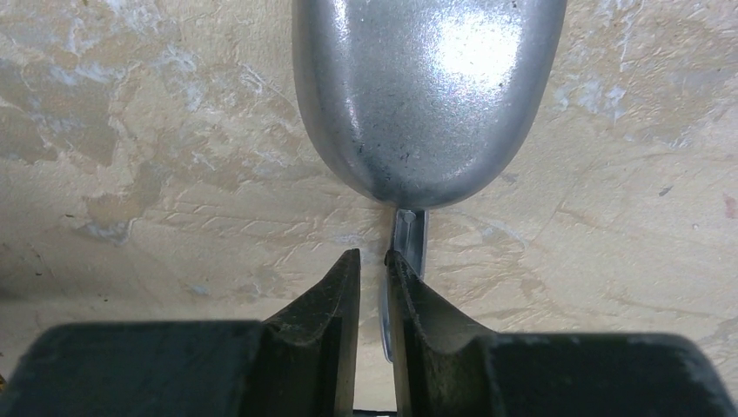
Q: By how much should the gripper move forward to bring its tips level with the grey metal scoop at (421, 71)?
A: 1.2 centimetres
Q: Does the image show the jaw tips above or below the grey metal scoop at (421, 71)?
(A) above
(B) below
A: (B) below
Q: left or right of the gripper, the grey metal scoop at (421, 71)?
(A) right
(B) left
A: (A) right
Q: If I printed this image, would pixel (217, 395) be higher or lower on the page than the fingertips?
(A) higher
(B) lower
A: (B) lower
